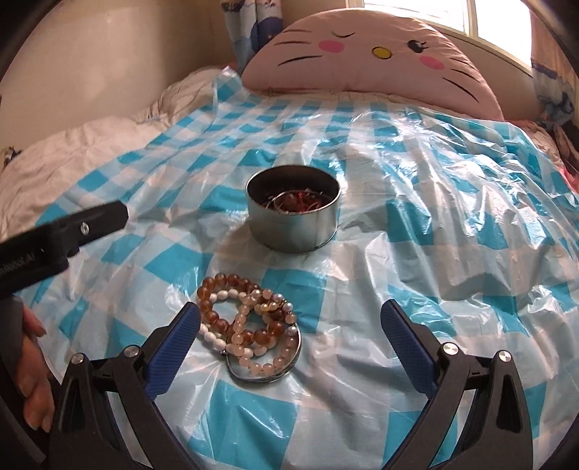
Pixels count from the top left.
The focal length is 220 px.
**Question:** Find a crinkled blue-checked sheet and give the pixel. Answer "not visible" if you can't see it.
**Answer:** (416, 224)

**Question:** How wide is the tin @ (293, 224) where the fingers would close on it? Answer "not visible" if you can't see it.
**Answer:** 8.8 centimetres

